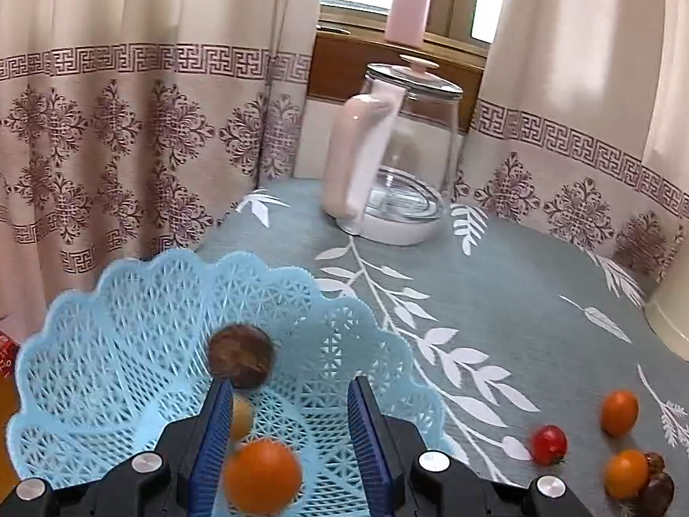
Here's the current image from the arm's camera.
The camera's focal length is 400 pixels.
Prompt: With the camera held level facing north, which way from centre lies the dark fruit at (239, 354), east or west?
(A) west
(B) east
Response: (A)

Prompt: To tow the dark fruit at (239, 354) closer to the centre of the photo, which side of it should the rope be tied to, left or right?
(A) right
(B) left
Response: (A)

